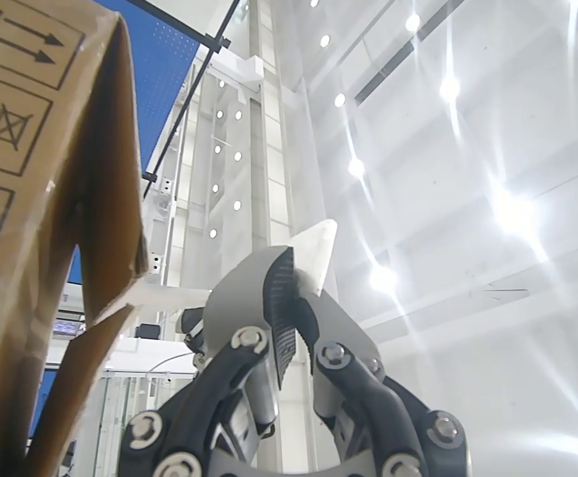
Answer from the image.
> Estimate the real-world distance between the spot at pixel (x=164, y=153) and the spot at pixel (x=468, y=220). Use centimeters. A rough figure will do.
Estimated: 391 centimeters.
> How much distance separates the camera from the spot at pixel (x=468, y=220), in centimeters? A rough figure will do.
Around 426 centimeters.
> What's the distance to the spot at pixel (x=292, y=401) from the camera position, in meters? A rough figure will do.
That's 5.04 meters.
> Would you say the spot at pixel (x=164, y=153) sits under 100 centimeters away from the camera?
No.
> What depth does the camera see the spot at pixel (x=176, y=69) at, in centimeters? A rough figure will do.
Approximately 223 centimeters.
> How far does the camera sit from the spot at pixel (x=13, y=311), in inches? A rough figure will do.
It's 3 inches away.
